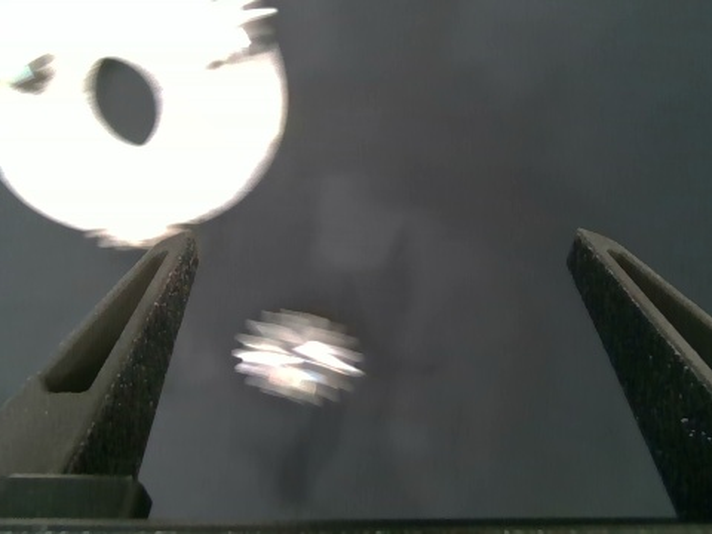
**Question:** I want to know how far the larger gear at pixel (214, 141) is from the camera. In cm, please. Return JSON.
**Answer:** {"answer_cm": 24.4}

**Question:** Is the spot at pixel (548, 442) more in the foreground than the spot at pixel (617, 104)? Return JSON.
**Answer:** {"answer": false}

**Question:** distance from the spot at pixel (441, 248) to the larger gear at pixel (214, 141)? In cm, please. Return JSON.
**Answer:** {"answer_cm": 13.6}

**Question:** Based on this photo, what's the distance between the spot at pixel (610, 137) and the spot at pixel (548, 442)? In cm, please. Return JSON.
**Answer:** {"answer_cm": 19.4}

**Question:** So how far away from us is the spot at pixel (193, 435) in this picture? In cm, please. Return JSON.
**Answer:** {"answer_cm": 28.1}

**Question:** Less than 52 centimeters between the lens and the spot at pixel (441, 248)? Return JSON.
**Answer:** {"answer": true}

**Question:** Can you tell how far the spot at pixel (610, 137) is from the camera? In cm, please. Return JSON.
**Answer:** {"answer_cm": 27.5}

